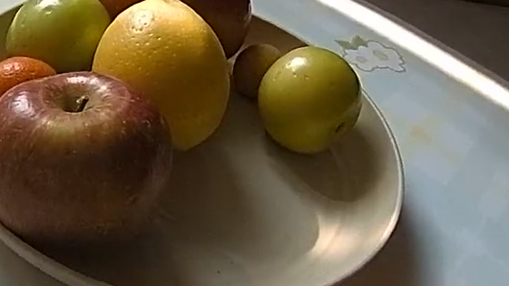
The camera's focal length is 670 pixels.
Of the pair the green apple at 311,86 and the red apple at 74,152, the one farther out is the green apple.
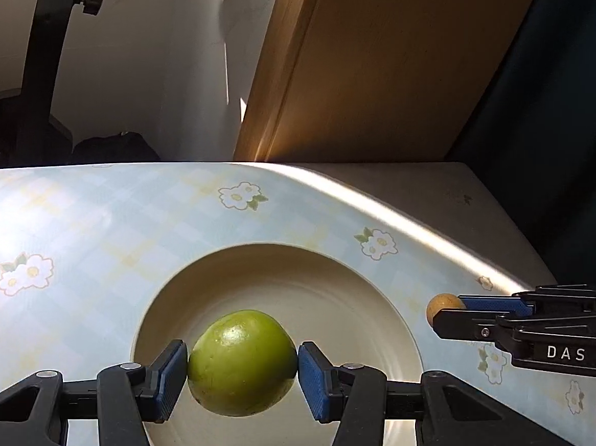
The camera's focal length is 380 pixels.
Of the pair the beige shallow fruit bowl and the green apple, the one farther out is the beige shallow fruit bowl.
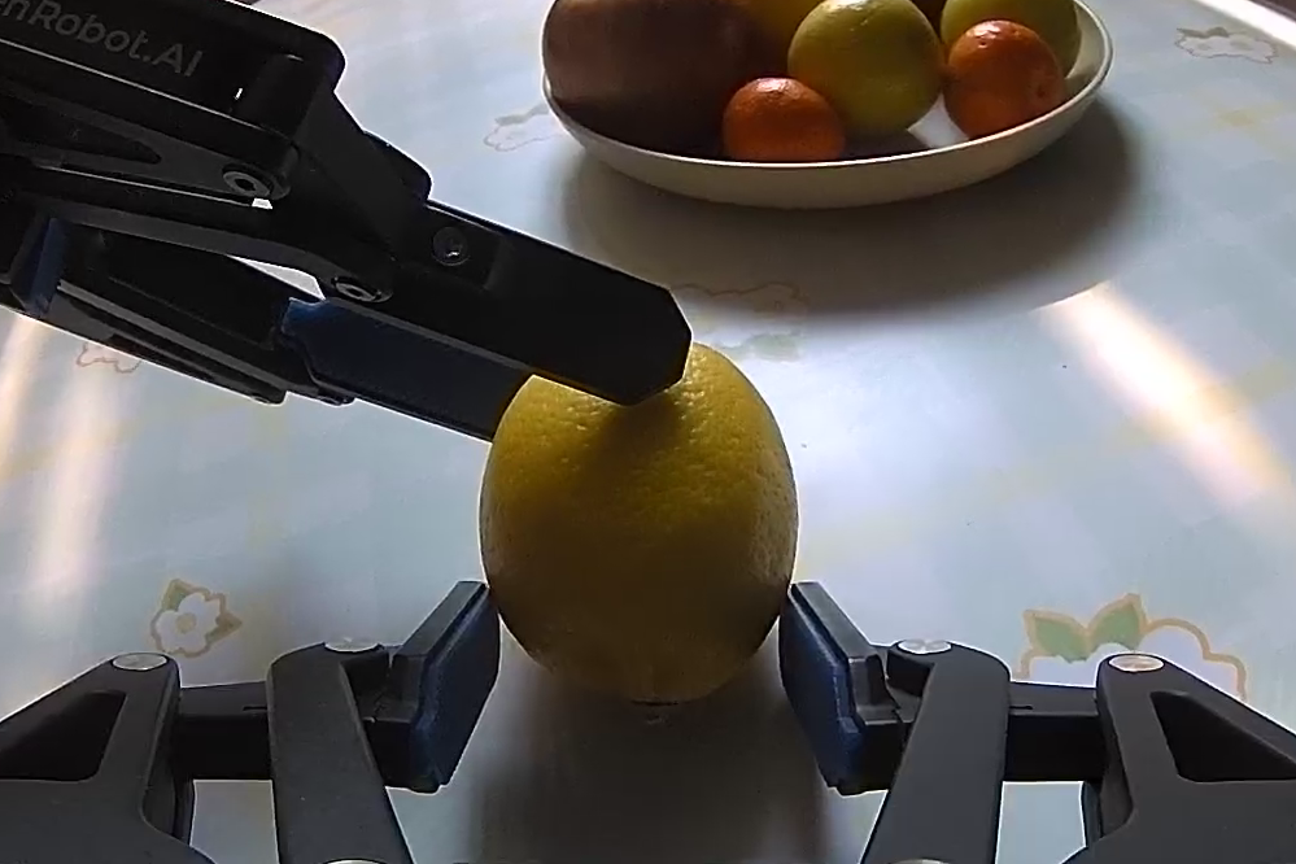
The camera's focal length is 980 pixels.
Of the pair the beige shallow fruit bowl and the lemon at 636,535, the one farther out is the beige shallow fruit bowl.
